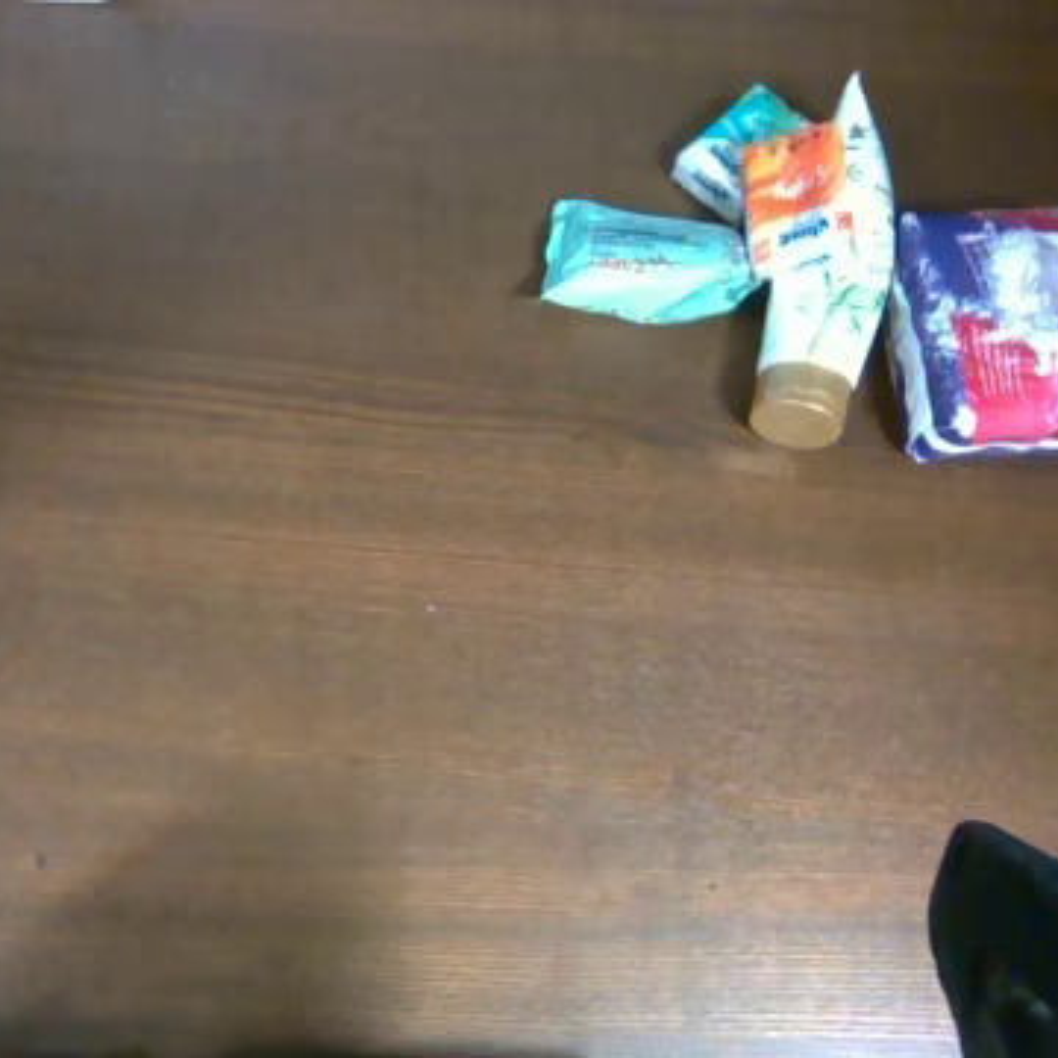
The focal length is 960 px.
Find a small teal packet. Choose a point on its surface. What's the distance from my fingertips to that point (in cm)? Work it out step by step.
Where the fingertips would meet: at (436, 875), depth ≈ 9.5 cm
Small teal packet: at (645, 268), depth ≈ 51.2 cm
Forward = object depth − fingertip depth = 51.2 − 9.5 = 41.7 cm
Right of the fingertips ≈ 11.1 cm
Down from the fingertips ≈ -17.3 cm
Distance = √(forward² + right² + down²) = √(41.7² + 11.1² + (-17.3)²) = 46.5 cm
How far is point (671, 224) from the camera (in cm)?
53.9
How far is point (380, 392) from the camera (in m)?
0.525
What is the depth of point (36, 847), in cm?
43.7
